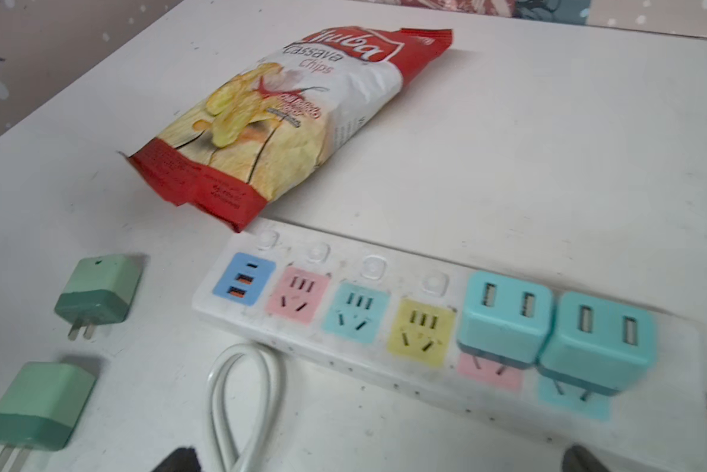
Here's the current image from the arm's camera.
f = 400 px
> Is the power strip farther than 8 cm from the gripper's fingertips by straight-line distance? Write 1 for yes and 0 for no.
1
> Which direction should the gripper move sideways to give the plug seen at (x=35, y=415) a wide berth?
right
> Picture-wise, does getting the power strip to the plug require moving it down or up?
down
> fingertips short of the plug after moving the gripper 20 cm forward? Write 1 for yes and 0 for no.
0
